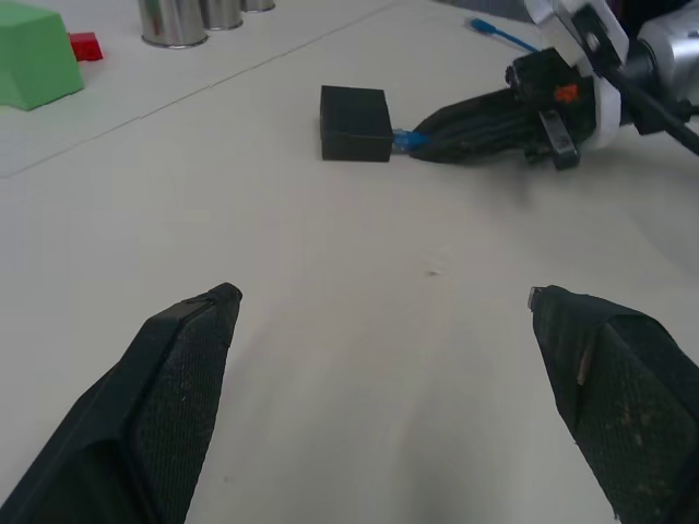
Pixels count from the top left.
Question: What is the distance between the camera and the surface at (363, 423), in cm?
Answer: 15.3 centimetres.

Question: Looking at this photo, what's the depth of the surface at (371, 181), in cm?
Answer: 26.0 centimetres.

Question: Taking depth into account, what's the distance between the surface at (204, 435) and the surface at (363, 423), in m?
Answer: 0.084 metres.

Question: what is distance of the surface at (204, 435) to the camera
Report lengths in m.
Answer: 0.079 metres.

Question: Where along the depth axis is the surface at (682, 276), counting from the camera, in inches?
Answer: 8.7 inches.

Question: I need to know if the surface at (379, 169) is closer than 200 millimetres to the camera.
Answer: No.

